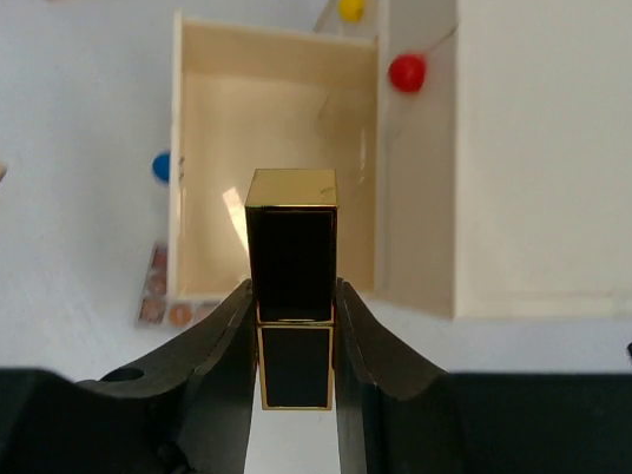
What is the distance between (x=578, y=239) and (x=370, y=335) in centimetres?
14.5

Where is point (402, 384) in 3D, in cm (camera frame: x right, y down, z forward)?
(1.3, 2.3, 7.0)

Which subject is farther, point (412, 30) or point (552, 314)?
point (412, 30)

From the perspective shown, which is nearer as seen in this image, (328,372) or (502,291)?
(328,372)

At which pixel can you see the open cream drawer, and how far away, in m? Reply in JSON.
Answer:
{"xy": [275, 46], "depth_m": 0.276}

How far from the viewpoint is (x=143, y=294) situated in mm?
371

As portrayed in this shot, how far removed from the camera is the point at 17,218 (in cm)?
35.0

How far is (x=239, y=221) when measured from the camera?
1.029 feet

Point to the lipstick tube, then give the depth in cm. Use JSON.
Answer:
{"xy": [291, 245], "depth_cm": 11.4}

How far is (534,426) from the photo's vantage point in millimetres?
31

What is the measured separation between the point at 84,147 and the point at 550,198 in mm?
335

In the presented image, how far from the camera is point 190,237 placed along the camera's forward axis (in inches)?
11.82

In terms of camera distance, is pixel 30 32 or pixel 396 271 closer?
pixel 396 271

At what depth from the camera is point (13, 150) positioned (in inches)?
13.85

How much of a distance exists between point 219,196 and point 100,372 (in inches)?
7.01

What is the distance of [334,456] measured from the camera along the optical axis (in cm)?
41.1

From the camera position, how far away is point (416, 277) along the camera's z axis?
221 mm

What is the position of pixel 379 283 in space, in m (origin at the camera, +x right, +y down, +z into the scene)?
(0.037, 0.027, 0.270)

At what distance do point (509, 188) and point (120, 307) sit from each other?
1.003 feet
